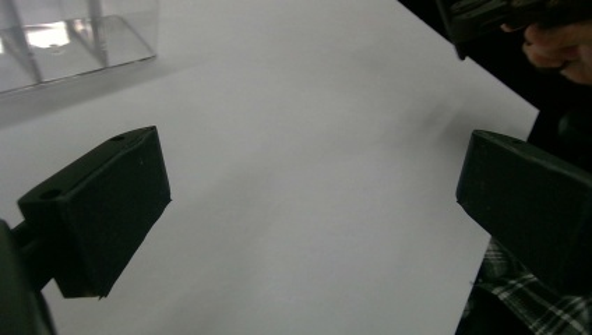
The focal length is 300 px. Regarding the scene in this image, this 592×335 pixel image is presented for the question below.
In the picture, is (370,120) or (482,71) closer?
(370,120)

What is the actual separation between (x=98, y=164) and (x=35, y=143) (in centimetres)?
15.5

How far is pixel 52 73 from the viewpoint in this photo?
7.68 inches

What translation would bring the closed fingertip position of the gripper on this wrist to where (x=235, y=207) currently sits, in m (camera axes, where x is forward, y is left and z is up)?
(0.093, 0.045, -0.031)

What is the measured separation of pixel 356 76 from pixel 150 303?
299 millimetres

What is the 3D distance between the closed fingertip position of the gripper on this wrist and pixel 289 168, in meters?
0.13

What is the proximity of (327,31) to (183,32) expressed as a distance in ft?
0.60

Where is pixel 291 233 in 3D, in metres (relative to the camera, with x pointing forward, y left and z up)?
(0.205, 0.003, -0.045)

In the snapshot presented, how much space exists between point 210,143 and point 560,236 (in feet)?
0.66

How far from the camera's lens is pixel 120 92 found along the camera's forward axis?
217 millimetres

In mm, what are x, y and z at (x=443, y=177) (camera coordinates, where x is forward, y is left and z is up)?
(303, -148, -10)

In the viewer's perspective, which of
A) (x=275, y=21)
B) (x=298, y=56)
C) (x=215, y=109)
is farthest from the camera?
(x=275, y=21)

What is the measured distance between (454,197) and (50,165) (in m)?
0.32

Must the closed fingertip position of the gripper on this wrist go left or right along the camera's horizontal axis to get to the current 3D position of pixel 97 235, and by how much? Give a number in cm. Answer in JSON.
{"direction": "left", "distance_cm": 4.6}

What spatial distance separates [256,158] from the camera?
0.23m

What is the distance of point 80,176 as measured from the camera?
0.06 meters

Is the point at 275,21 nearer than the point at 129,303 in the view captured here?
No

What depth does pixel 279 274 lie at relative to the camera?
0.19 m

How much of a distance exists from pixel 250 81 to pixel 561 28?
0.26m

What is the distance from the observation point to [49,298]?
0.456 ft

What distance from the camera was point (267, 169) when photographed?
22.7 cm

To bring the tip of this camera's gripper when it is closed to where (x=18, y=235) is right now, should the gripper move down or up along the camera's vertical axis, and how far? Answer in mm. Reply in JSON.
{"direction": "down", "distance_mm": 17}

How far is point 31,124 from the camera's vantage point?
7.08 inches

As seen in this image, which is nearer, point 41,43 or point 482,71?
point 41,43

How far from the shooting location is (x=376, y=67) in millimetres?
377

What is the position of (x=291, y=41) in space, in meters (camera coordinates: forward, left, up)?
(0.338, 0.006, 0.142)

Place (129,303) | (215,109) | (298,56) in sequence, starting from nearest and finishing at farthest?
(129,303)
(215,109)
(298,56)
